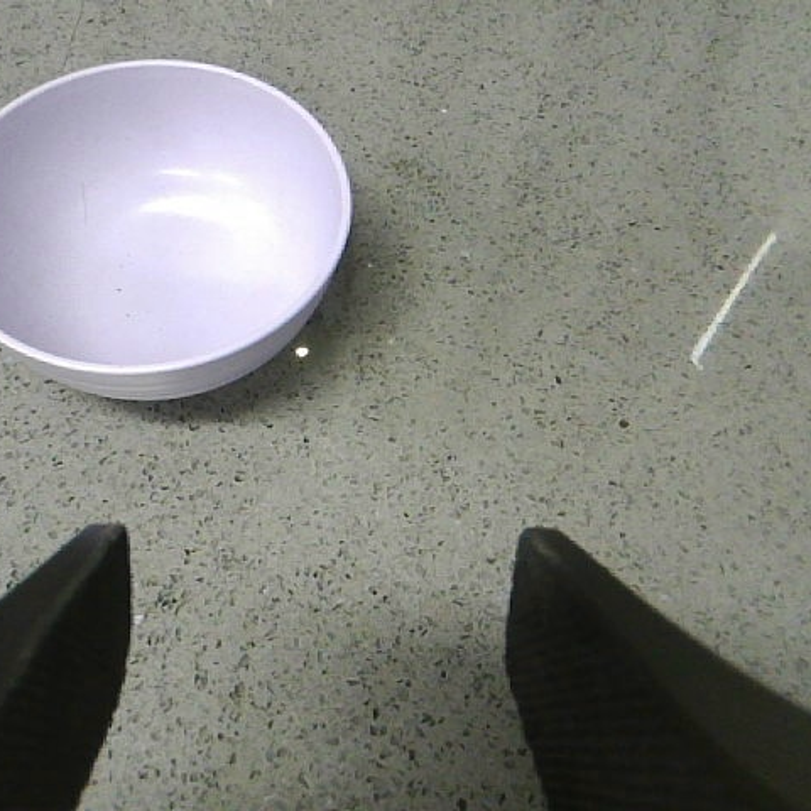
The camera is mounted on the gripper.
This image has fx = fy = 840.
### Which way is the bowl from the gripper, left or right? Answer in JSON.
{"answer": "left"}

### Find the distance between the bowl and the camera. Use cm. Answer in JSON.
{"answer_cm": 32.5}

